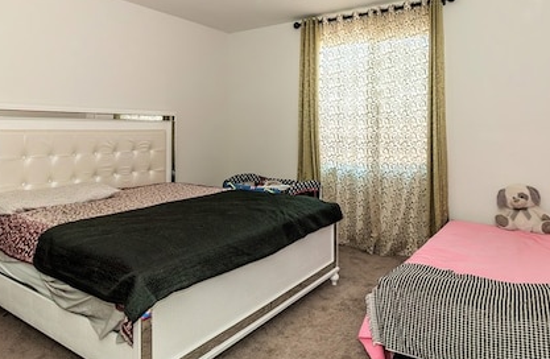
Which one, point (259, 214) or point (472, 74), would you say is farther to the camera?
point (472, 74)

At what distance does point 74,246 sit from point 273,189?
7.21ft

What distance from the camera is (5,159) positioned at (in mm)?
2853

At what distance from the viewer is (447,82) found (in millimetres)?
3531

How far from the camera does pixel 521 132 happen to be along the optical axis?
3261mm

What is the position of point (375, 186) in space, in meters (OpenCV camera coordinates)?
(1.01, 0.06, 3.95)

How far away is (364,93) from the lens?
3932 millimetres

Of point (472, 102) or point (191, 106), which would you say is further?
point (191, 106)

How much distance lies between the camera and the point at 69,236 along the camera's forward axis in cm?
206

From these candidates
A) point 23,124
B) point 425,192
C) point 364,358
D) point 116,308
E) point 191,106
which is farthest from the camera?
point 191,106

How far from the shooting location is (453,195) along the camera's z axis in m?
3.63

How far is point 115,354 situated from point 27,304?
84cm

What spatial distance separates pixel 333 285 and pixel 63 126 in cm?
258

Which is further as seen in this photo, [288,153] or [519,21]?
[288,153]

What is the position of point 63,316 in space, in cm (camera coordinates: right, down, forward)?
(-108, 69, 208)

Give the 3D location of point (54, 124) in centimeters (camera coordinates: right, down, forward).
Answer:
(-181, -46, 318)

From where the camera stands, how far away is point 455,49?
3.45 meters

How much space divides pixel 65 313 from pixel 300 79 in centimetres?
318

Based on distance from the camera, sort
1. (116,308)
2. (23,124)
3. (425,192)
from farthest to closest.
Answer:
(425,192) → (23,124) → (116,308)

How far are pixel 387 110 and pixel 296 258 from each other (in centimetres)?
190

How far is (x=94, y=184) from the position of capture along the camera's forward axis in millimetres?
3295

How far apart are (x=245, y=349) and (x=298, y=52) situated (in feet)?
10.5

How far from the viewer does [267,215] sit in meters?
2.57
